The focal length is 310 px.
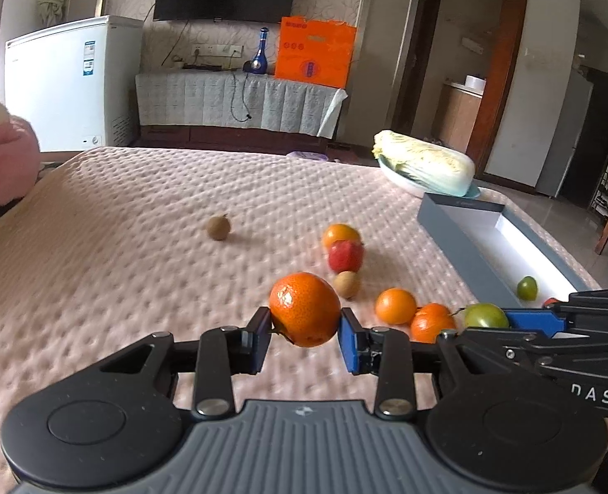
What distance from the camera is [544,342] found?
0.110 metres

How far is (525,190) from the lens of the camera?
2.586 m

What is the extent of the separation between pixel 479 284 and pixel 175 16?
220.6cm

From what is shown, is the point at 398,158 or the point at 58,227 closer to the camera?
the point at 58,227

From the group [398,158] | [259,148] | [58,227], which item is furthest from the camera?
[259,148]

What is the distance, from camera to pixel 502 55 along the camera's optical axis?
1.834m

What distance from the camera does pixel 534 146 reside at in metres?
2.280

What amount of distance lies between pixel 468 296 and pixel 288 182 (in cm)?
29.6

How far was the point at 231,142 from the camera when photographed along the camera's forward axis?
1705 millimetres

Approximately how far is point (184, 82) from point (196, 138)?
35.0 cm

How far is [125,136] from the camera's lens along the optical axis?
5.335 ft

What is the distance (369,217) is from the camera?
40.7cm

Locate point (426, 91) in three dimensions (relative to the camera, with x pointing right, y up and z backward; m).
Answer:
(1.419, 1.798, -3.072)

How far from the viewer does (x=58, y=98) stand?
1.165 meters

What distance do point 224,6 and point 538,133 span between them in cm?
289.5

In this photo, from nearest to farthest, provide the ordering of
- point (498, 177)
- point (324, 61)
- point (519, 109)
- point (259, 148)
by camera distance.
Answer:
1. point (324, 61)
2. point (259, 148)
3. point (519, 109)
4. point (498, 177)

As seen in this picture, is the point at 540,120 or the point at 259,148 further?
the point at 540,120

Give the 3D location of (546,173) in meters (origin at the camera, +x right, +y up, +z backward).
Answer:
(2.594, 0.783, -2.496)

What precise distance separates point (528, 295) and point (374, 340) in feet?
0.967

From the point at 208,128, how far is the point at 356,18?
4.114 feet

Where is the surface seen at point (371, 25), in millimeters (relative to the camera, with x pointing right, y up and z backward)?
(457, 1504, -1670)

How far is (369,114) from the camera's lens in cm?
204.5

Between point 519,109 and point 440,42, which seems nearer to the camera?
point 519,109
